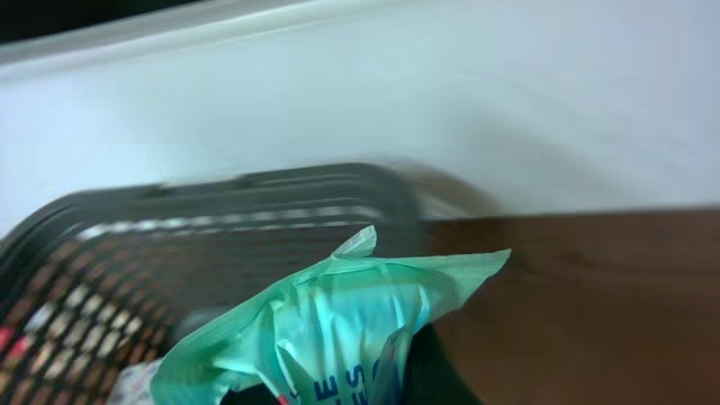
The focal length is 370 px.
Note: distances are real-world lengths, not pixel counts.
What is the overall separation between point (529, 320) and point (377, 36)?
397 mm

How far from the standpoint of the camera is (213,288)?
1.606 feet

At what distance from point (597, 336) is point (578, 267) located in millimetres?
96

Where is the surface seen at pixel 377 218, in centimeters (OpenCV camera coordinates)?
(1.9, 1.6, 32.8)

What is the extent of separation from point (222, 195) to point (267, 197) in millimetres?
48

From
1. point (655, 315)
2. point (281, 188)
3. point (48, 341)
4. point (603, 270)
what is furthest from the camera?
point (603, 270)

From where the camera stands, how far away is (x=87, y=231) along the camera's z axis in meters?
0.419

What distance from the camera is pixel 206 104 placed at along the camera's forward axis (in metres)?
0.471

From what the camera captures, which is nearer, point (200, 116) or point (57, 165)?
point (200, 116)

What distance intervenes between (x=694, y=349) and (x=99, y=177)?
0.876 meters

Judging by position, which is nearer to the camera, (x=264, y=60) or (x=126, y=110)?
(x=264, y=60)

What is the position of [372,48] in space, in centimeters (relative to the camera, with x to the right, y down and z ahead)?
(1.7, -16.3, 39.0)

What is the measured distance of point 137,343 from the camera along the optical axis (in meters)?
0.481

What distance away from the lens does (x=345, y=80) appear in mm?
424

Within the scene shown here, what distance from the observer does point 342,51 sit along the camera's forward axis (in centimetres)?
39.5

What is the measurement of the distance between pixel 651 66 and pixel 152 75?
1.842 ft

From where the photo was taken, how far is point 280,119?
0.479 meters

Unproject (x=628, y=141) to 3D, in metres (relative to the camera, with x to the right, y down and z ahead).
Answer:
(0.339, -0.075, 0.450)

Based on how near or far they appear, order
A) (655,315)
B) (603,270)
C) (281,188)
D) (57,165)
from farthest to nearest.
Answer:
(57,165) > (603,270) > (655,315) > (281,188)

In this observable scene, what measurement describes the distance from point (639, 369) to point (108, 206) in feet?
2.051

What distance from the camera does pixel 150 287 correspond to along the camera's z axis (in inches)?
19.06

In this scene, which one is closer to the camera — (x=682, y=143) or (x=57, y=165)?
(x=682, y=143)

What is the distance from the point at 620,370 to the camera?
1.365 ft
